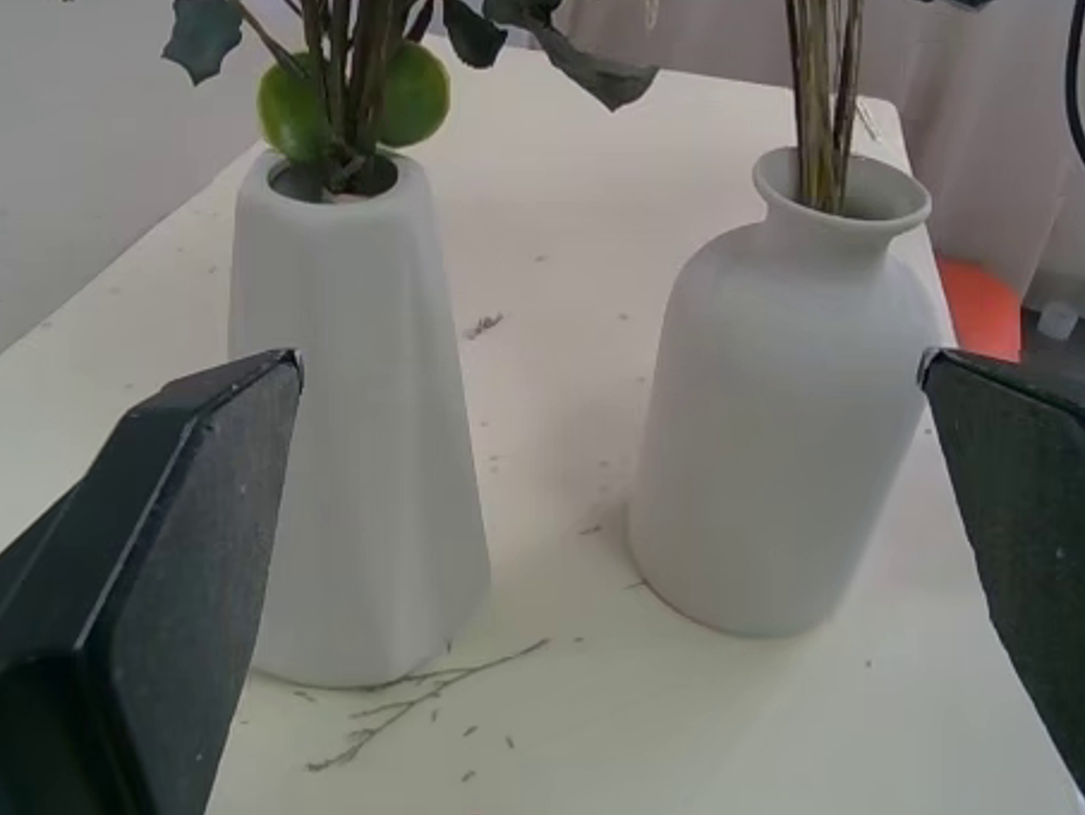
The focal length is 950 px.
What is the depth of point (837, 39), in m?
0.26
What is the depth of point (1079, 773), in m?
0.07
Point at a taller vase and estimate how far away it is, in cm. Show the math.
Pixel: (784, 418)
Opposite edges: (660, 363), (916, 423)
Size in pixels = √((916 − 660)² + (423 − 363)²) = 263 px
Real size ≈ 7.4 cm
Depth = focal length × real size ÷ size in pixels = 950 × 7.4 ÷ 263 = 26.7 cm
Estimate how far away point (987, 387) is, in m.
0.09
